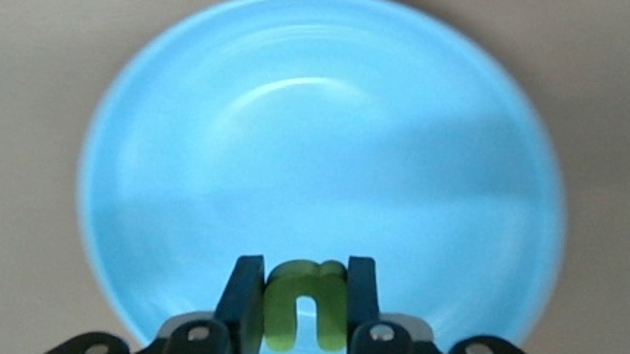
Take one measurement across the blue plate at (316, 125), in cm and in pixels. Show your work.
Actual size ≈ 19.1 cm
Opposite edges: (83, 161), (557, 173)
Size in the image = √((557 - 83)² + (173 - 161)²) = 474 px
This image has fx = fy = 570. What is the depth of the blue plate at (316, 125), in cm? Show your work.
Depth = focal length × actual size / size in the image = 570 × 19.1 / 474 = 23.0 cm
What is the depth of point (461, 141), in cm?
24.2
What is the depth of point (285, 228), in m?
0.261
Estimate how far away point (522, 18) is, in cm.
23.3
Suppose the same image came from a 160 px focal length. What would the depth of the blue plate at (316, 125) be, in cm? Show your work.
Depth = focal length × actual size / size in the image = 160 × 19.1 / 474 = 6.4 cm
